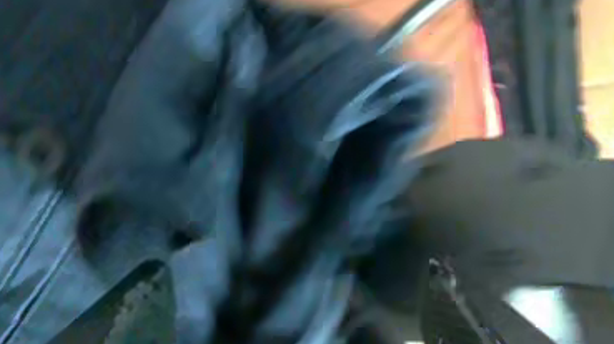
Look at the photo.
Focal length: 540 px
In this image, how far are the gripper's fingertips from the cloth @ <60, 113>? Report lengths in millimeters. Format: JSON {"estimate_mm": 181}
